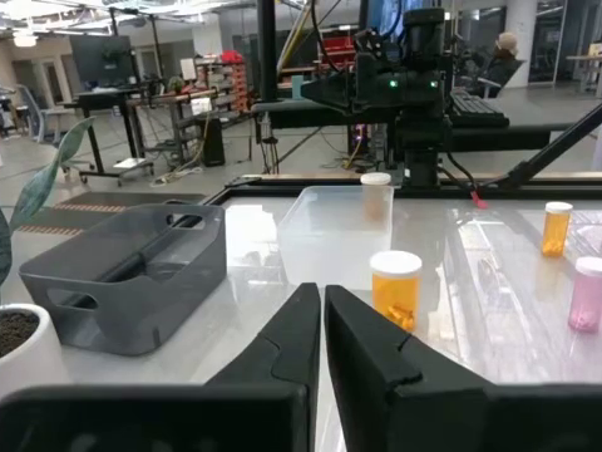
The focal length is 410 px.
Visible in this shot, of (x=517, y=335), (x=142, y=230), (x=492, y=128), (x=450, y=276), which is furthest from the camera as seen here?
(x=492, y=128)

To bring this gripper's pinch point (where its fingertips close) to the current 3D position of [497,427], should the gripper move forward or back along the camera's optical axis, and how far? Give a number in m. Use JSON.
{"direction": "back", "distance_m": 0.074}

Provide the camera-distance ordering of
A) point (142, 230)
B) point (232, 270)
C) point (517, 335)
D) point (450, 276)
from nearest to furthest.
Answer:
point (517, 335)
point (450, 276)
point (232, 270)
point (142, 230)

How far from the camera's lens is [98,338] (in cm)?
34.9

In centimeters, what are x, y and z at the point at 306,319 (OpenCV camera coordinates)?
(0.1, 1.9, 8.2)

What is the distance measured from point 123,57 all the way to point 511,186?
3574 mm

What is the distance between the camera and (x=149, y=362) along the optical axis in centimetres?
31.0

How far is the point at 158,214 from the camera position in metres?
0.522

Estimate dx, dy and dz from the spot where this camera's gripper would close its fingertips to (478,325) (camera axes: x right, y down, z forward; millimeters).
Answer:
(129, 56, 203)

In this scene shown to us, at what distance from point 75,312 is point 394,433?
0.361m

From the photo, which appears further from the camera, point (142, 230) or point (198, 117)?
point (198, 117)

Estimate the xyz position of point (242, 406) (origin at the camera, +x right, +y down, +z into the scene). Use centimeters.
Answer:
(-0.5, 1.5, 3.4)

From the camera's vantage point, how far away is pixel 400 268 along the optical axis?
1.073 ft

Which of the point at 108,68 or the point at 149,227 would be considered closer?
the point at 149,227

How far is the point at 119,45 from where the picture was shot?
10.910 feet

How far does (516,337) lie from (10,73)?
4973mm

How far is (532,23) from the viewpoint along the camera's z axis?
3.415 m

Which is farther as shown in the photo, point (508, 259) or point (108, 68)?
point (108, 68)

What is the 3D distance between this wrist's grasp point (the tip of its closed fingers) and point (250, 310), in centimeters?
25.5

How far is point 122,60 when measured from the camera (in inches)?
132.02

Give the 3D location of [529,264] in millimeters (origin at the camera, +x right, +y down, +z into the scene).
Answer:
(211, 35, 380)

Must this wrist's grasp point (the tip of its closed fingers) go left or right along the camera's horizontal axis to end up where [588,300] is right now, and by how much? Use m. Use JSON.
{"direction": "right", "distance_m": 0.212}

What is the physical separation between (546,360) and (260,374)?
0.286 m

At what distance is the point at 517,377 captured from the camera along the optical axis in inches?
10.67

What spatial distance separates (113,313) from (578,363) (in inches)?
13.93

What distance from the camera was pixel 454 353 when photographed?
295 millimetres

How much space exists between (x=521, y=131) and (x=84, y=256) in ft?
2.144
